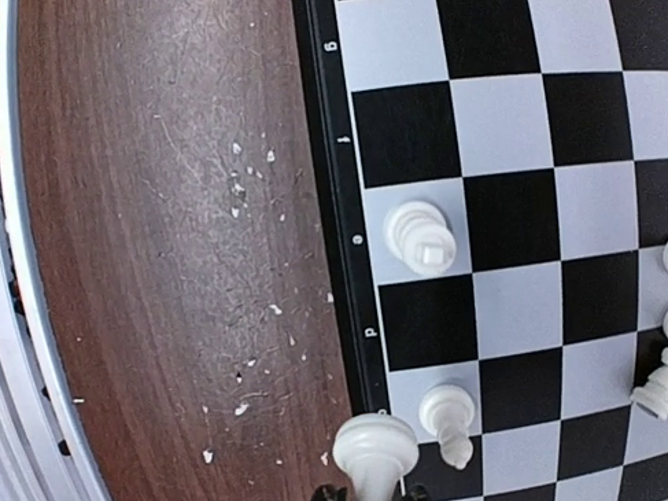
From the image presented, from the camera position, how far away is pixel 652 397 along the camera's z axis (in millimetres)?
136

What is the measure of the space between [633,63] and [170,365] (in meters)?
0.213

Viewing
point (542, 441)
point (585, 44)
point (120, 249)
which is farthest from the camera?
point (120, 249)

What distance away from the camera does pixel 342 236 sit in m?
0.151

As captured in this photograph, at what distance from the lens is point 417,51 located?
13.8 cm

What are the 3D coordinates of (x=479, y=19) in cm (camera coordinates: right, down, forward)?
(4.6, -7.5, 13.4)

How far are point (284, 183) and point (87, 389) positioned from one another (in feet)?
0.445

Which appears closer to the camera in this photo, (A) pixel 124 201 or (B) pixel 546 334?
(B) pixel 546 334

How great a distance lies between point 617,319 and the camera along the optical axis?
14.6 centimetres

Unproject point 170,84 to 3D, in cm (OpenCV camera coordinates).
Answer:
(-6.3, -6.3, 16.4)

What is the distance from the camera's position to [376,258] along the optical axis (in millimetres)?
151

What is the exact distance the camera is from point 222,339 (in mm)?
180

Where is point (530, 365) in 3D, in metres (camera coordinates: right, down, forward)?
(0.069, 0.041, 0.152)

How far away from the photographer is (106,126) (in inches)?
6.69

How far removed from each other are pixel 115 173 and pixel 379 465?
0.487ft

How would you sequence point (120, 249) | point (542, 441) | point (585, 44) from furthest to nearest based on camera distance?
point (120, 249)
point (542, 441)
point (585, 44)

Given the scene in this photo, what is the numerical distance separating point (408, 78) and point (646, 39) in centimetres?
9.0

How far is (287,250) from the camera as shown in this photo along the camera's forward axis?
171 mm

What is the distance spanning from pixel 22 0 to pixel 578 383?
290mm

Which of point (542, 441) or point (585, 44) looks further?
point (542, 441)

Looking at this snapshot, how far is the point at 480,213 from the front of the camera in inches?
5.71

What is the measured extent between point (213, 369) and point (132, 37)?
0.139 meters
